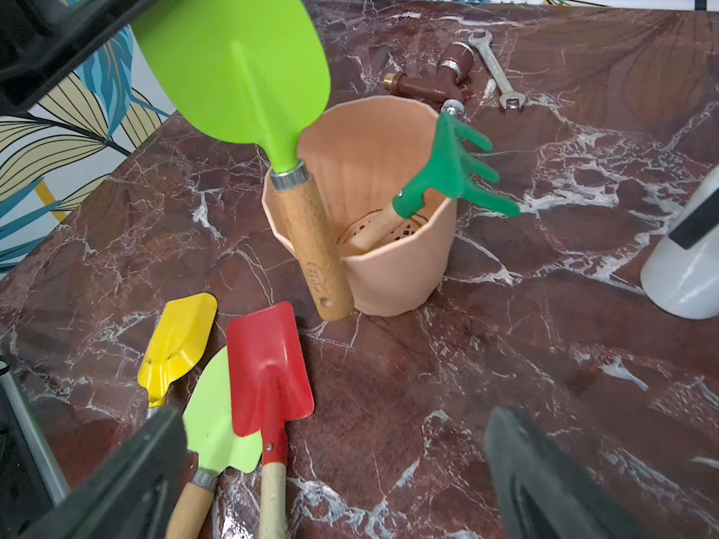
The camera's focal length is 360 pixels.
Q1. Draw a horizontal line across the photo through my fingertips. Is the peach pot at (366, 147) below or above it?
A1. In the photo, the peach pot at (366, 147) is above the fingertips.

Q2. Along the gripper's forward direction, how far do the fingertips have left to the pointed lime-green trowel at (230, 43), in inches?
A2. Approximately 3.6 in.

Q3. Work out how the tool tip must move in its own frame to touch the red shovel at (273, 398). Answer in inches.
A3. Using the gripper's own axes, the move from the fingertips to the red shovel at (273, 398) is 2.0 in left, 6.6 in down and 5.6 in forward.

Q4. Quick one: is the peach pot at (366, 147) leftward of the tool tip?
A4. Nope

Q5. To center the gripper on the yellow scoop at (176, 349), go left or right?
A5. Hmm, left.

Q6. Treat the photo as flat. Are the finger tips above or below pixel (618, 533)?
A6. In the photo, the finger tips are above pixel (618, 533).

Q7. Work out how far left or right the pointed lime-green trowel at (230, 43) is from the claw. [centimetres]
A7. About 4.2 cm left, I think.

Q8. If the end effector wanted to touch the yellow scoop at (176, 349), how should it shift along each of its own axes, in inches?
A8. The gripper should go 5.7 in left, 6.2 in down and 7.1 in forward.

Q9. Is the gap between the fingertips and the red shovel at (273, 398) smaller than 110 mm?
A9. Nope

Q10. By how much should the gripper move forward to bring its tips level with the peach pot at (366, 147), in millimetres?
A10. The peach pot at (366, 147): 234 mm.

